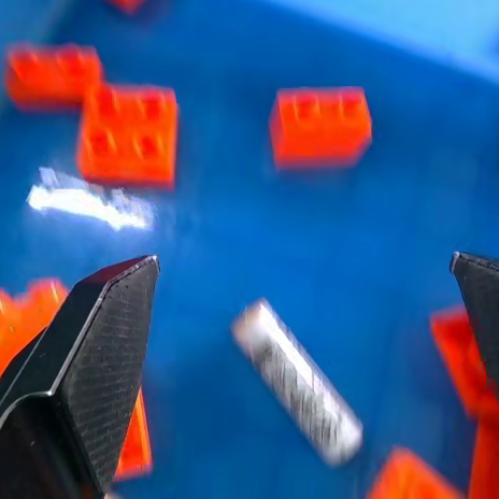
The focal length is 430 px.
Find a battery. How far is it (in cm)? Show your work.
Position in the image: (298, 381)
Edge pixels: (243, 310), (353, 455)
Size in the image = sqrt((353 - 243)^2 + (455 - 310)^2) = 182 px
Actual size ≈ 5.9 cm
Depth = focal length * actual size / size in the image = 430 * 5.9 / 182 = 13.9 cm
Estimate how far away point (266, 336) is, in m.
0.143
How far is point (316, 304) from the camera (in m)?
0.154
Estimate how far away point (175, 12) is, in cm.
18.2
